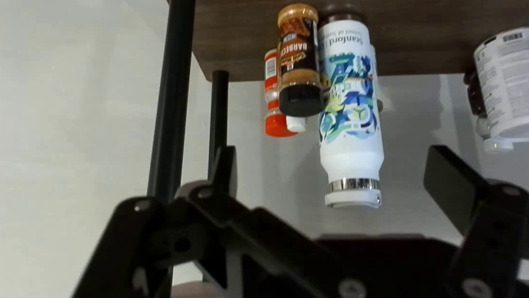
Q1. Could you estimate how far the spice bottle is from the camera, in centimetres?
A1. 43.1cm

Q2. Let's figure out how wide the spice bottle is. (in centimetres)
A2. 4.8cm

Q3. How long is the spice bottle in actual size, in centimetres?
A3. 14.7cm

